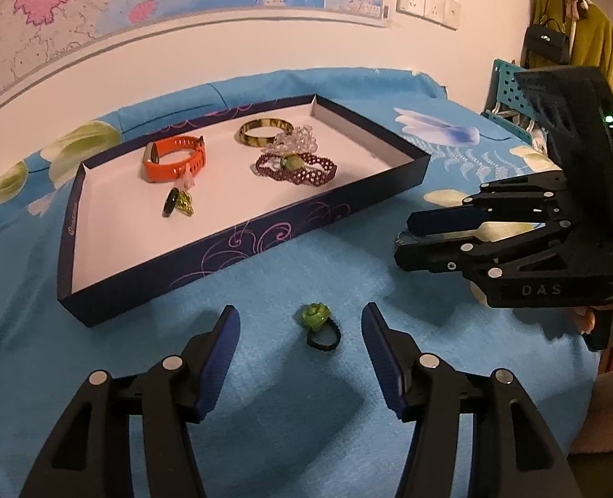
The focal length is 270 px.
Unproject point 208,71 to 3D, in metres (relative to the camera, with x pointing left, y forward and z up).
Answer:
(0.136, 0.299, 0.247)

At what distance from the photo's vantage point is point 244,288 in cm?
15.3

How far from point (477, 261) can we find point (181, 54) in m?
0.392

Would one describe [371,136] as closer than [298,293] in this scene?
No

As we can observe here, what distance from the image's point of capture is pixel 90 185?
206 mm

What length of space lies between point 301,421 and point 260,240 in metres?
0.105

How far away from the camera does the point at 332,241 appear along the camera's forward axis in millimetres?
181

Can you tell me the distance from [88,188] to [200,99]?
0.190 metres

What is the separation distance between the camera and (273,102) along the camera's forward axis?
0.289m

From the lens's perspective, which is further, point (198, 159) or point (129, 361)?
point (198, 159)

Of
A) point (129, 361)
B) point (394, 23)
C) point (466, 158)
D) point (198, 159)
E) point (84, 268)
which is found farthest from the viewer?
point (394, 23)

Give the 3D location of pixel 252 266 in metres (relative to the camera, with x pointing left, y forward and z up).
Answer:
(0.033, 0.164, -0.011)

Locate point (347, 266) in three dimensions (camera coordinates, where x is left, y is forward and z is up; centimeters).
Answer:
(-2.6, 16.8, -1.1)

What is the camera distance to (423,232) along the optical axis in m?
0.181

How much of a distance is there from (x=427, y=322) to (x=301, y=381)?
0.080m

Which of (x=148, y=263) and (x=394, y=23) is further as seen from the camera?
(x=394, y=23)

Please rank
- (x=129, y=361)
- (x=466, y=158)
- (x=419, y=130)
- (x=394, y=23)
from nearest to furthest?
(x=129, y=361), (x=466, y=158), (x=419, y=130), (x=394, y=23)

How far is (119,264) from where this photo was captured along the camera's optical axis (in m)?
0.154

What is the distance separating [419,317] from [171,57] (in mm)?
397

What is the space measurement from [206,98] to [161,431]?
0.371m

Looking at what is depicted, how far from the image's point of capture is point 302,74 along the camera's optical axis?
14.28 inches

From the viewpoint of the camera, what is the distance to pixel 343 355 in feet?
0.424

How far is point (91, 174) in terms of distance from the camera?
209 millimetres
